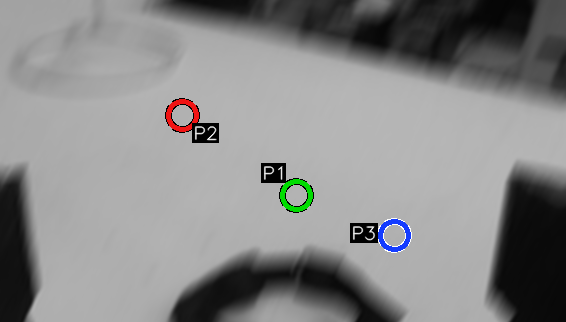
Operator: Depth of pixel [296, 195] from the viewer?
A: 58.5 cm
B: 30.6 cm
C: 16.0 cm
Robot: B
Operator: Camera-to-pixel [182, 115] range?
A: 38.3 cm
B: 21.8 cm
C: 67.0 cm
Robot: A
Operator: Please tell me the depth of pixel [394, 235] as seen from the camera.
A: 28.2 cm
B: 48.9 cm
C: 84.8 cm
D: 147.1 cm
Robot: A
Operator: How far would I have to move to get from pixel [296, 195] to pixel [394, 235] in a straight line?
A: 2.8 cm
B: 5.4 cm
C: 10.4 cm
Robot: B
